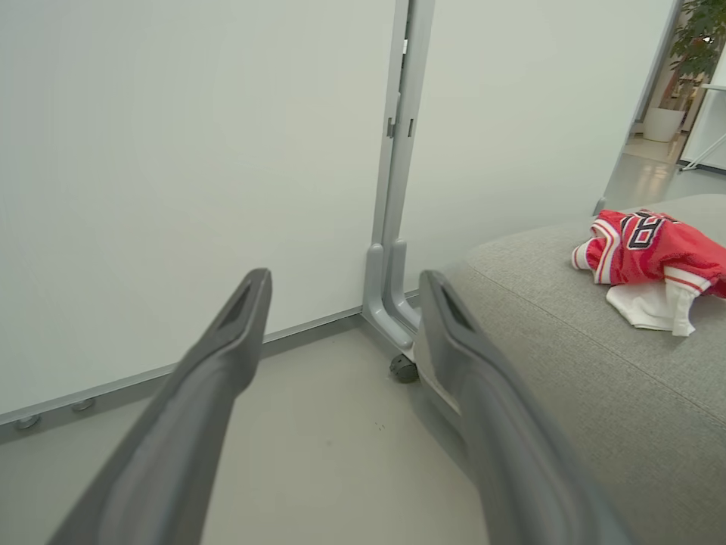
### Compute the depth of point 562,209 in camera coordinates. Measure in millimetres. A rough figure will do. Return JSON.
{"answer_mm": 1170}

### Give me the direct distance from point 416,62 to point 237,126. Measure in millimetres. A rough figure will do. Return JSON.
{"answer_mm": 343}

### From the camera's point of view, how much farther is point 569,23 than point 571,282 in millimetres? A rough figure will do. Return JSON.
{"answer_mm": 332}

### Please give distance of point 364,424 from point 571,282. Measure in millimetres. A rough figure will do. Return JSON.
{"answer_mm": 403}

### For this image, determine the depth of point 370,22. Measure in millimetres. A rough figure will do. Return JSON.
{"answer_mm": 566}

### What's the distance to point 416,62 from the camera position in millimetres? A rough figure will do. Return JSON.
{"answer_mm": 650}

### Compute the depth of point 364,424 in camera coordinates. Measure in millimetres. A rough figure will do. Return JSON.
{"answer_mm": 662}

